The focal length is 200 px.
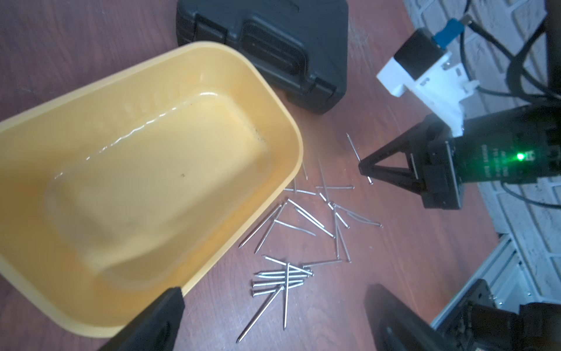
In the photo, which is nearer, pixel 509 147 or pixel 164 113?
pixel 509 147

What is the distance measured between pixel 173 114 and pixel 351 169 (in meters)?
0.277

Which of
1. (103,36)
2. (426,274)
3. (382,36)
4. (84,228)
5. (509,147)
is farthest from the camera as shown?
(382,36)

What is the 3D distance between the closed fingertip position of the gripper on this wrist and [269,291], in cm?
16.4

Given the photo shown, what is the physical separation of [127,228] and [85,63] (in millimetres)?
174

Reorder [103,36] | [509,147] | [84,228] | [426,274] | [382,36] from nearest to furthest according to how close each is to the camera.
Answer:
1. [509,147]
2. [84,228]
3. [103,36]
4. [426,274]
5. [382,36]

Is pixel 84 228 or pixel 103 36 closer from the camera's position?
pixel 84 228

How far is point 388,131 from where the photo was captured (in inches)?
15.68

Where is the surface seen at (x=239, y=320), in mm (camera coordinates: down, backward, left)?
(147, -222, 41)

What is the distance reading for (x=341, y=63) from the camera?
281 millimetres

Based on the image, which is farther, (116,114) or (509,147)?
(116,114)

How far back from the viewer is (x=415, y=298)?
336 millimetres

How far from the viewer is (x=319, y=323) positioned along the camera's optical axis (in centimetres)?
25.8

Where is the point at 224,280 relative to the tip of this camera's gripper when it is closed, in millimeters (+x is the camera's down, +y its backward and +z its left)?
(56, -129, 59)

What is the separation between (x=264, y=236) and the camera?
0.252 metres

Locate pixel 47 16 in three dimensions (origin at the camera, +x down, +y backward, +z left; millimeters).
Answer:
(-164, -208, 242)

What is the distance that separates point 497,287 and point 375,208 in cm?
38.8

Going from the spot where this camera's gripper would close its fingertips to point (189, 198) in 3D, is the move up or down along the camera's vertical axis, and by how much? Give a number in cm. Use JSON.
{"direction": "up", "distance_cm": 3.2}

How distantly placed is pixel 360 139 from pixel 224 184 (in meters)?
0.261

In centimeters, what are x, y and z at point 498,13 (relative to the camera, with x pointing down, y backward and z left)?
(-35.0, -43.8, -49.5)

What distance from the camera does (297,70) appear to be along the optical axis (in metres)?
0.275

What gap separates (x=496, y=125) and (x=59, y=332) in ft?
1.309

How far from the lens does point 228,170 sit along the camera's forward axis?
9.74 inches

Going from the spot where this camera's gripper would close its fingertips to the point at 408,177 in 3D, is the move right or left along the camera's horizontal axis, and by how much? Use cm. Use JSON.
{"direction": "right", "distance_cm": 14.3}

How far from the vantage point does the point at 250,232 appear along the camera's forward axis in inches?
9.74

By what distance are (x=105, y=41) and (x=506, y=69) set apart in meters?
0.755

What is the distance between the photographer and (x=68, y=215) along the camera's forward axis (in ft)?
0.589
